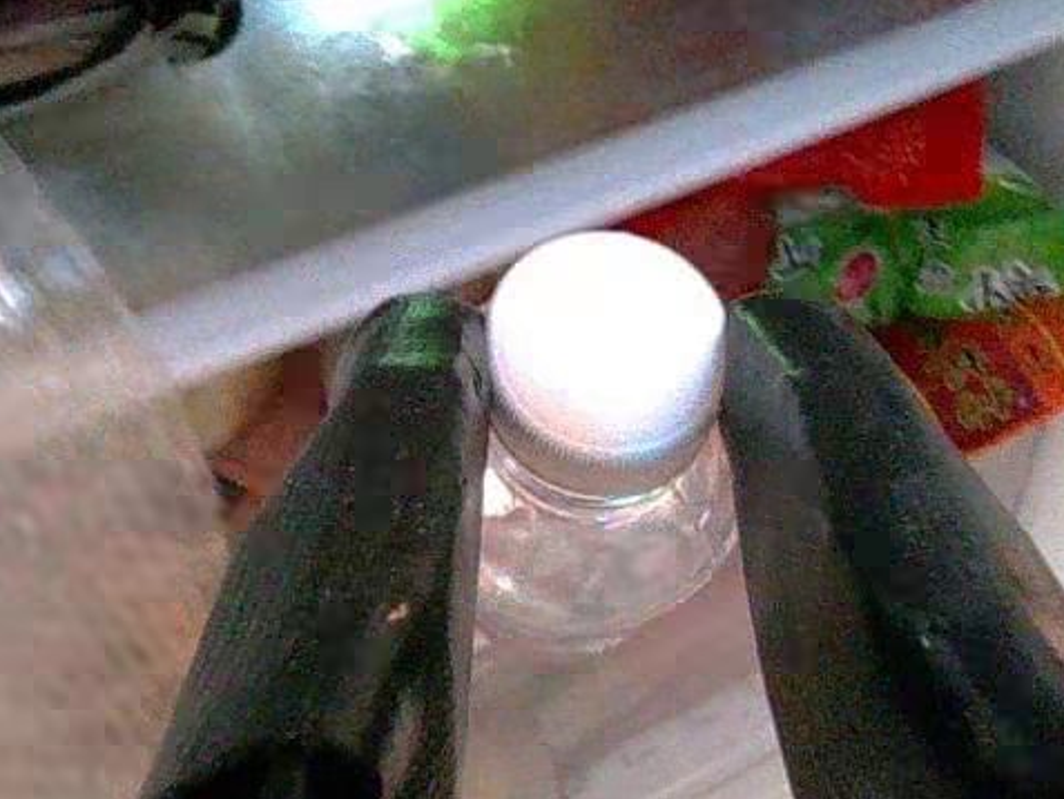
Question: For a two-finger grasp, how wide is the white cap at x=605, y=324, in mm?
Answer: 23 mm

